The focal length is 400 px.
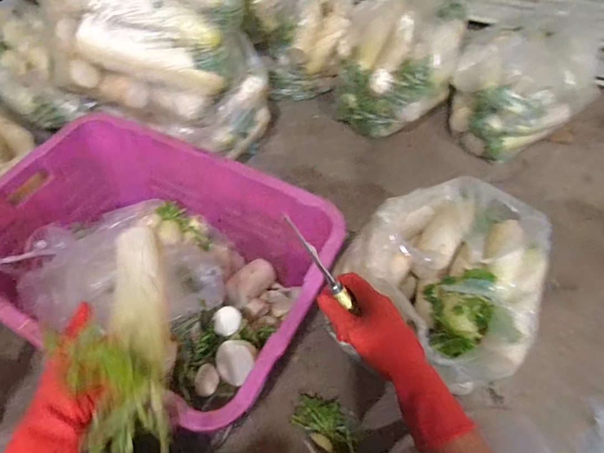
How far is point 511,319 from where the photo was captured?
2.570 ft

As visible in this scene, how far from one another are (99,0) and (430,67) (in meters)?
0.878

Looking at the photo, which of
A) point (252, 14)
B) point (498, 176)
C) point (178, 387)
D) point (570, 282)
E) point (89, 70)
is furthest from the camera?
point (498, 176)

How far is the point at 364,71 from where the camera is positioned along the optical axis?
48.80 inches

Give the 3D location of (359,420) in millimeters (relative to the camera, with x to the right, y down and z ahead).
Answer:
(130, 443, 897)

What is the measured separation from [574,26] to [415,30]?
18.22 inches

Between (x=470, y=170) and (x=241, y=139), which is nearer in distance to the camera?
(x=241, y=139)

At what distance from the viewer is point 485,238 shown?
2.848 feet

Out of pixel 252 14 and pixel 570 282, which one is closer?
pixel 570 282

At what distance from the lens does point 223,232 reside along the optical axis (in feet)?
3.306

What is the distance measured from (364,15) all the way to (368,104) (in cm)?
27.3

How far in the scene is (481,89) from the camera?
125.5 centimetres

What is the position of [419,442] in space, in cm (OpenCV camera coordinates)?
(11.8, 21.8, 40.0)

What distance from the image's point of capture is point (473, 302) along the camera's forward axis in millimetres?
804

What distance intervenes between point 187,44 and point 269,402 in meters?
0.829

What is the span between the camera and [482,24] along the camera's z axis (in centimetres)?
146.2

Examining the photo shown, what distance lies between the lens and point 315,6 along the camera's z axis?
125.1 cm

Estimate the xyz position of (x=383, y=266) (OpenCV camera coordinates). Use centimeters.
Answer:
(15.7, 7.8, 78.6)

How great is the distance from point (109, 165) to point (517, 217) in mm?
935

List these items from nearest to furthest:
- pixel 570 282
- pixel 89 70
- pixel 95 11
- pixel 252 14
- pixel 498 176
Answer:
pixel 95 11 < pixel 89 70 < pixel 570 282 < pixel 252 14 < pixel 498 176

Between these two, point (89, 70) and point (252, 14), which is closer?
point (89, 70)

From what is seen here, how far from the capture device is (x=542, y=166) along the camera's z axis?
4.715 ft

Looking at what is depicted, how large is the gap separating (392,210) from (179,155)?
48.0cm
